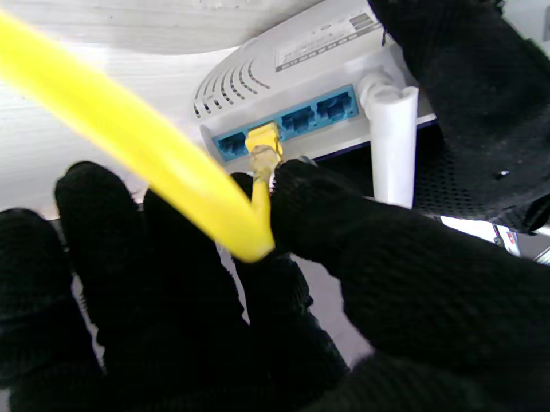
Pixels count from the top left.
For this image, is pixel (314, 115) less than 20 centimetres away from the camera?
Yes.
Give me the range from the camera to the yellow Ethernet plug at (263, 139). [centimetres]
11.3
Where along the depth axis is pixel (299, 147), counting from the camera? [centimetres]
12.2
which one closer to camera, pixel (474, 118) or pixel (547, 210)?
pixel (474, 118)
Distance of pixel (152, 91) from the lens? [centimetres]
22.8
